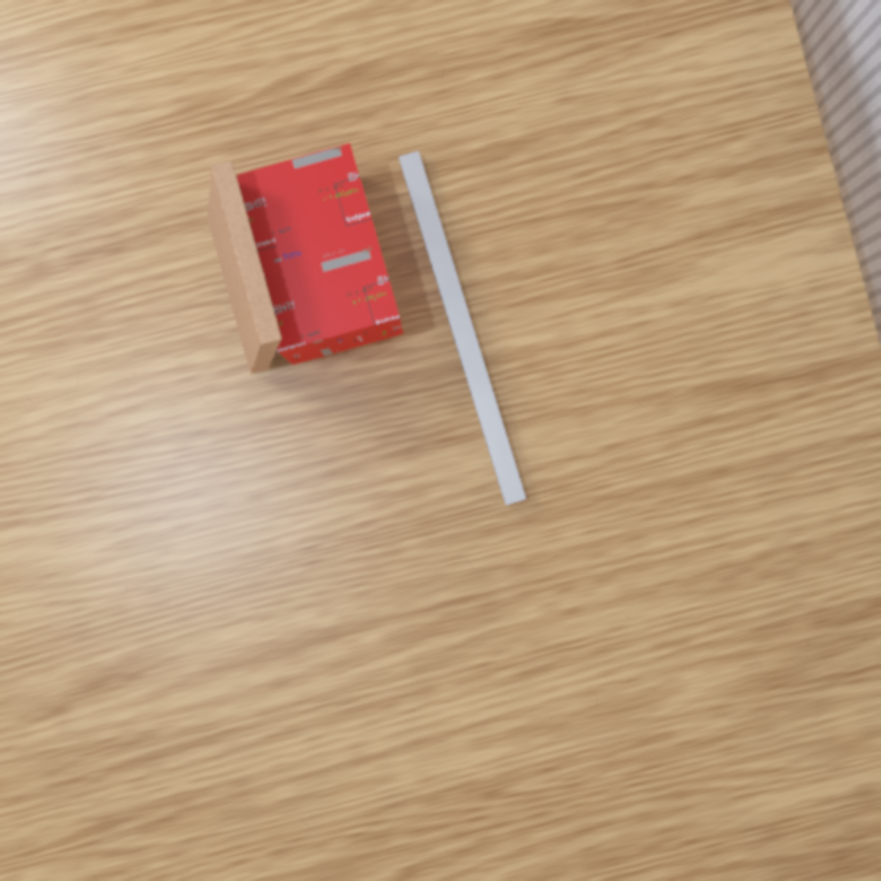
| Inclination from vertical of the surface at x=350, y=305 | 90 deg |
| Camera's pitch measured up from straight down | 3 deg |
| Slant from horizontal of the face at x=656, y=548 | 0 deg |
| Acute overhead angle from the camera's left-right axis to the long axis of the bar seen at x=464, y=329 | 73 deg |
